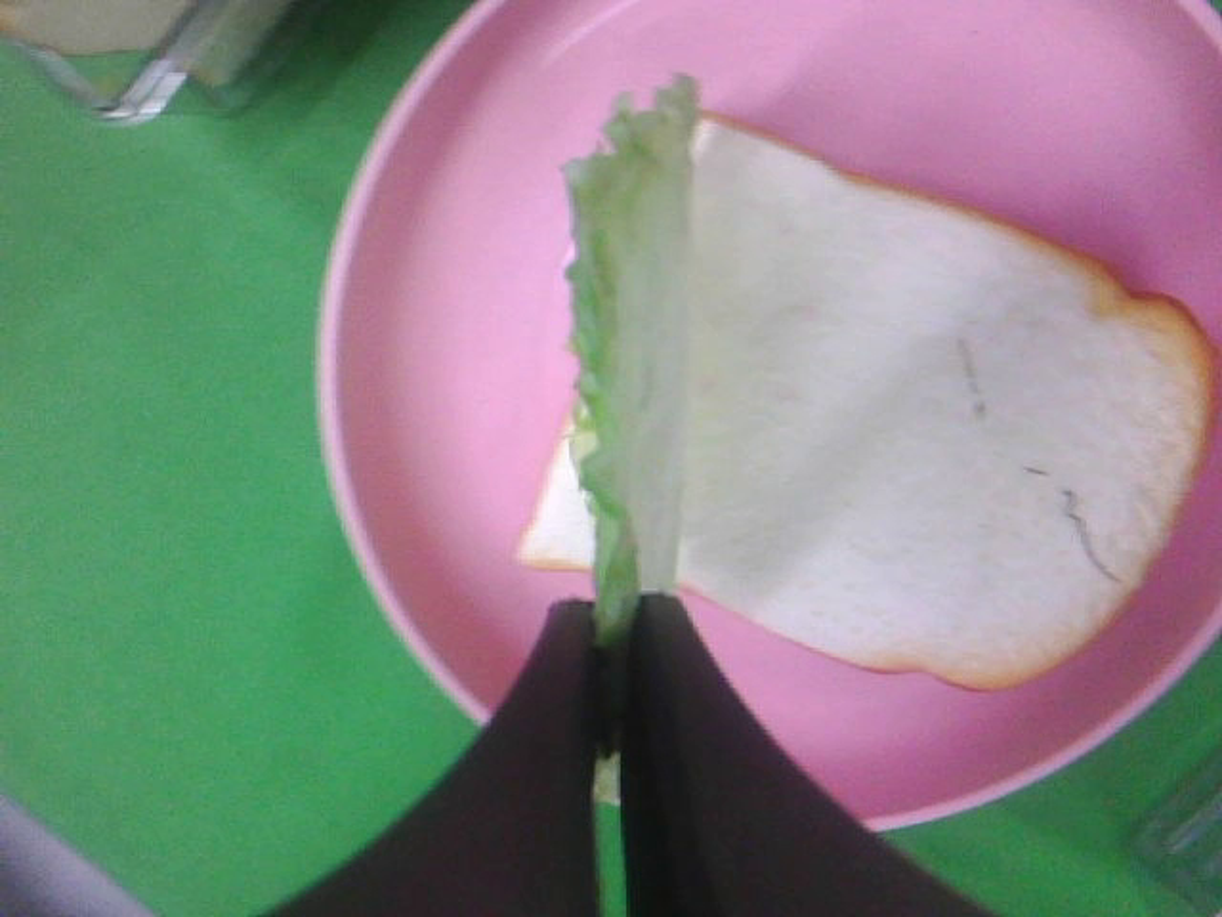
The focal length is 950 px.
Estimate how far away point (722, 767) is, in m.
0.08
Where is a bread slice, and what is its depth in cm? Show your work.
Pixel: (948, 430)
Endpoints: (821, 649), (978, 214)
Size in the image = √((978 - 821)² + (649 - 214)²) = 462 px
Real size ≈ 10.1 cm
Depth = focal length · real size / size in the image = 950 · 10.1 / 462 = 20.8 cm
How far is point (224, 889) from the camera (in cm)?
27.6
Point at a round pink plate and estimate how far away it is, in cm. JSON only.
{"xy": [1058, 115], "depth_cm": 20.3}
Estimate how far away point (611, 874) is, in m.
0.26
